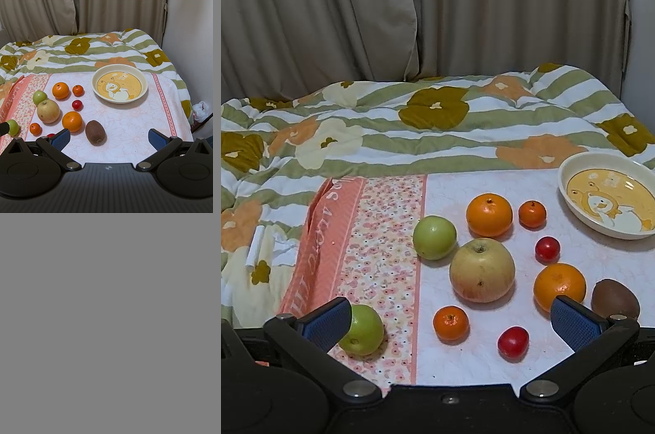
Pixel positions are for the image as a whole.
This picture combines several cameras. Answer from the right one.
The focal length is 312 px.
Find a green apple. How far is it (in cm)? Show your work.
Pixel: (434, 238)
Edges: (434, 215), (434, 261)
Apparent size = 261 - 215 = 46 px
True size ~ 5.6 cm
Distance from the camera = focal length * true size / apparent size = 312 * 5.6 / 46 = 38.0 cm
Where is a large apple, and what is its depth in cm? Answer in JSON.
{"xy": [482, 271], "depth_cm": 31.6}
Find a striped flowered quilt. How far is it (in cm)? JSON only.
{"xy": [414, 131], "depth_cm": 99.6}
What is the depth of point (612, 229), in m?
0.369
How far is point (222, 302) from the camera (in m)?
0.607
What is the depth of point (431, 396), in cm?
6.0
